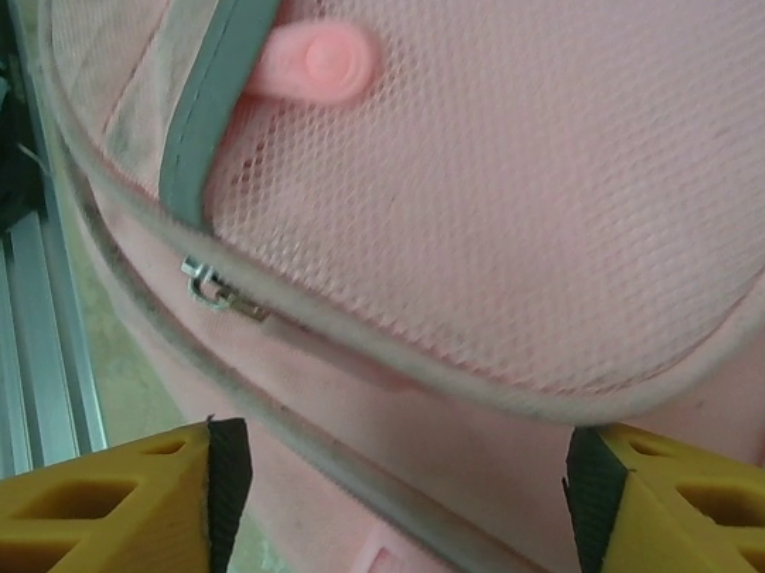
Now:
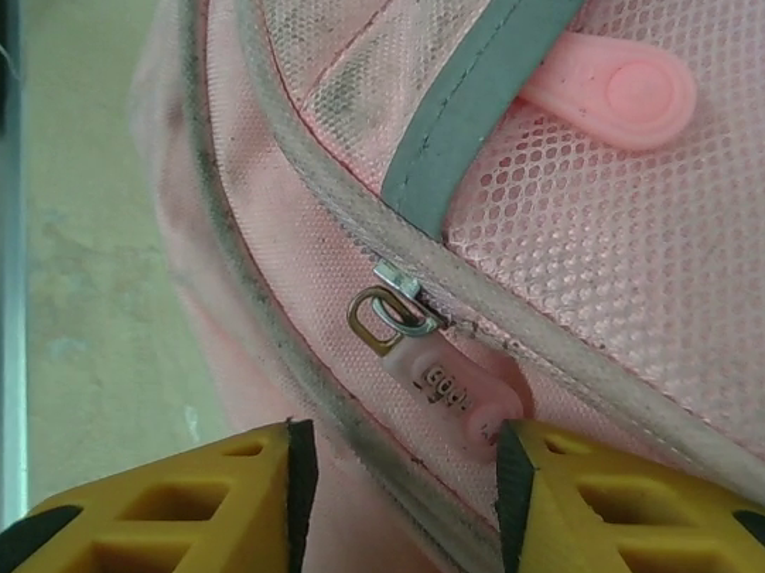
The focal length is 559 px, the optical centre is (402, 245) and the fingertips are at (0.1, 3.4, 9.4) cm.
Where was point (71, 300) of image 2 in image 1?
[115, 330]
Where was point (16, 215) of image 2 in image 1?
[68, 278]
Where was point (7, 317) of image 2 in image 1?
[76, 354]
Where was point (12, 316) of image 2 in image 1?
[79, 352]
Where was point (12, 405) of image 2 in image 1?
[91, 417]
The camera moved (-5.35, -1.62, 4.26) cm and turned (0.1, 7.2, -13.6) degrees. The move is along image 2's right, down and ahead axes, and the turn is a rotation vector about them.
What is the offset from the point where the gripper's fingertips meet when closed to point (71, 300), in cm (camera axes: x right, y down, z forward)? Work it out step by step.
Match in image 1: (115, 330)
Lens distortion: small
With the camera's turn undone = (115, 330) rotated by (-0.1, -7.2, 13.6) degrees = (7, 254)
Parallax in x = 7 - 71 = -64 px
Pixels from centre = 7 - 402 = -395 px
Depth = (focal length × move right - pixels from centre × move ahead) / parallax = (559 × (-5.35) - (-395) × 4.26) / (-64) = (-2990.65 - (-1682.7)) / (-64) = -1307.95 / (-64) = 20.4 cm
Right of the camera ≈ -12.2 cm
Down from the camera ≈ 2.0 cm
Offset = (right, down, depth) - fingertips = (-12.2, 2.0, 20.4) - (0.1, 3.4, 9.4) = (-12.3, -1.4, 11.0) cm
Is that point where the fingertips would close? no
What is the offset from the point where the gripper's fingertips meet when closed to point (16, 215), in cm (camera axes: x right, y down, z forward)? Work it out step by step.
Match in image 1: (68, 278)
Lens distortion: small
With the camera's turn undone = (68, 278) rotated by (-0.1, -7.2, 13.6) degrees = (-33, 187)
Parallax in x = -33 - 16 = -49 px
Pixels from centre = -33 - 402 = -435 px
Depth = (focal length × move right - pixels from centre × move ahead) / parallax = (559 × (-5.35) - (-435) × 4.26) / (-49) = (-2990.65 - (-1853.1)) / (-49) = -1137.55 / (-49) = 23.2 cm
Right of the camera ≈ -16.2 cm
Down from the camera ≈ -1.3 cm
Offset = (right, down, depth) - fingertips = (-16.2, -1.3, 23.2) - (0.1, 3.4, 9.4) = (-16.3, -4.7, 13.8) cm
Is that point where the fingertips would close? no
